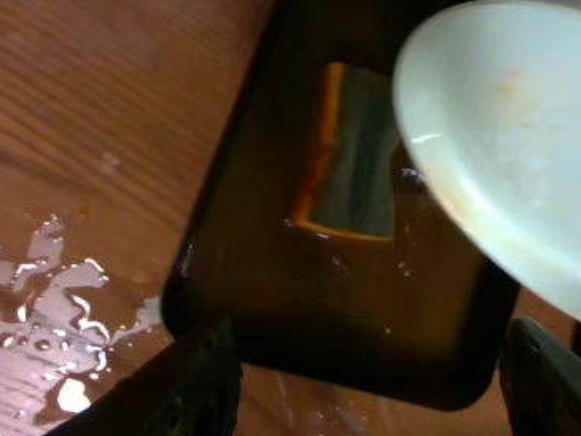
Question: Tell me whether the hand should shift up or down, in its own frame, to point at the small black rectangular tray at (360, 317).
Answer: Down

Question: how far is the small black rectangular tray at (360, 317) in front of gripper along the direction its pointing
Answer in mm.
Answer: Approximately 165 millimeters

